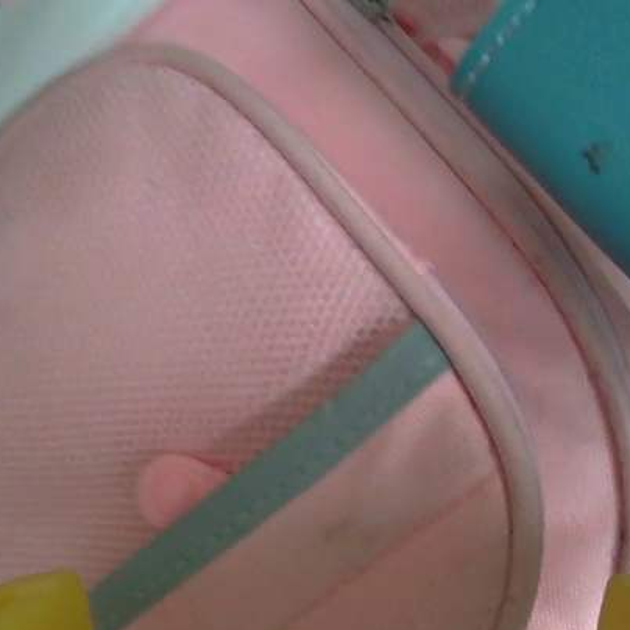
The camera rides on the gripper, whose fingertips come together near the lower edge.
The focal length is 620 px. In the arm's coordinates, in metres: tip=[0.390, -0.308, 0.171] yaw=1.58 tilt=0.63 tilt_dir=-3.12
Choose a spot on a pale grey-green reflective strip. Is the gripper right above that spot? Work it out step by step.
Pale grey-green reflective strip: pixel (323, 440)
Spot straight below the gripper: (345, 589)
Offset right in the picture ≈ -0.004 m
Offset up in the picture ≈ 0.025 m
Picture right, in the arm's axes = (cos(yaw), sin(yaw)) = (cos(1.58), sin(1.58)) = (-0.009, 1.000)
Picture up, in the arm's axes = (-sin(yaw), cos(yaw)) = (-1.000, -0.009)
Move = offset right × picture right + offset up × picture up = -0.004 × (-0.009, 1.000) + 0.025 × (-1.000, -0.009) = (-0.025, -0.004) m
Target = tip + move = (0.390, -0.308) + (-0.025, -0.004) = (0.365, -0.312) m
Distance to move = √((-0.025)² + (-0.004)²) = 0.025 m
Lined up (within 0.02 m)? 0.025 ≥ 0.02, so no
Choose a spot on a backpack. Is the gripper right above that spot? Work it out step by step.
Backpack: pixel (242, 343)
Spot straight below the gripper: (345, 589)
Offset right in the picture ≈ -0.019 m
Offset up in the picture ≈ 0.042 m
Picture right, in the arm's axes = (cos(yaw), sin(yaw)) = (cos(1.58), sin(1.58)) = (-0.009, 1.000)
Picture up, in the arm's axes = (-sin(yaw), cos(yaw)) = (-1.000, -0.009)
Move = offset right × picture right + offset up × picture up = -0.019 × (-0.009, 1.000) + 0.042 × (-1.000, -0.009) = (-0.042, -0.019) m
Target = tip + move = (0.390, -0.308) + (-0.042, -0.019) = (0.348, -0.327) m
Distance to move = √((-0.042)² + (-0.019)²) = 0.046 m
Lined up (within 0.02 m)? 0.046 ≥ 0.02, so no
